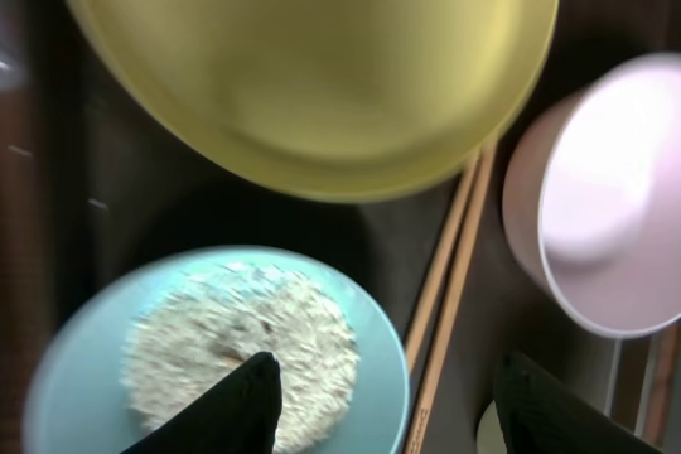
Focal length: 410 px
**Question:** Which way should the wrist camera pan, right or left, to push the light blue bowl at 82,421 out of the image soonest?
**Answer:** right

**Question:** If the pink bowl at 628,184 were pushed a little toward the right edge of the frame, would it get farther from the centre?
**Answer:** yes

